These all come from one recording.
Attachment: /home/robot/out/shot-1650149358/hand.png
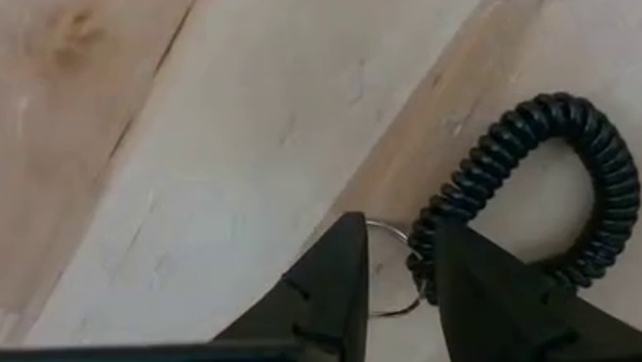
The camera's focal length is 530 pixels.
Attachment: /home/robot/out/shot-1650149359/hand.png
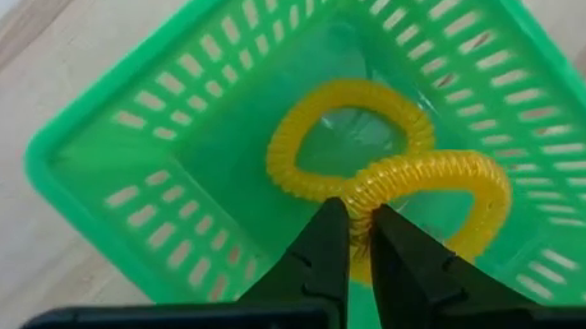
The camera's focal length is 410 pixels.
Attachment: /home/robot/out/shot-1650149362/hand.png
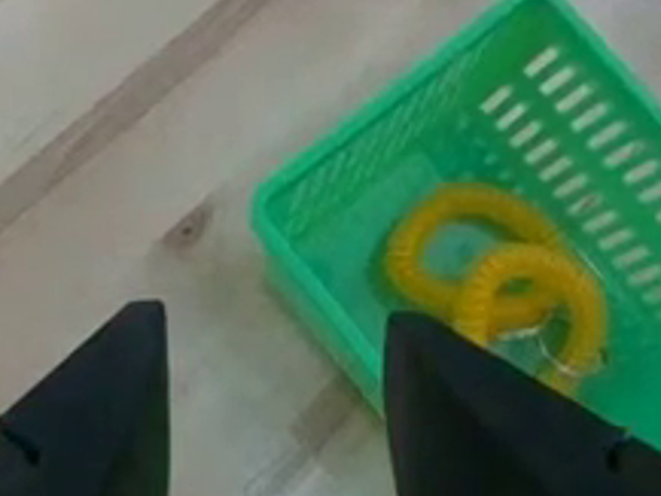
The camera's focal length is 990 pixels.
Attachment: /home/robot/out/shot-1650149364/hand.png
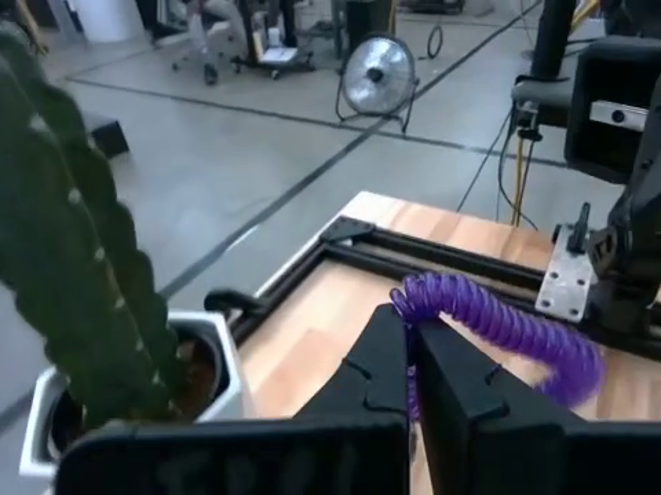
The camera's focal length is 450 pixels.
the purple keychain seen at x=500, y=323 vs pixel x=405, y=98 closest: purple keychain seen at x=500, y=323
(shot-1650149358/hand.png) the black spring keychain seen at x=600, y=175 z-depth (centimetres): 11.0
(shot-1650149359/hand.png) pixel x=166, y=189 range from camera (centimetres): 13.3
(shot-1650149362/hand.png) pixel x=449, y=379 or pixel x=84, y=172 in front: pixel x=449, y=379
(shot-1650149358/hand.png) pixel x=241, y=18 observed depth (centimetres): 10.6
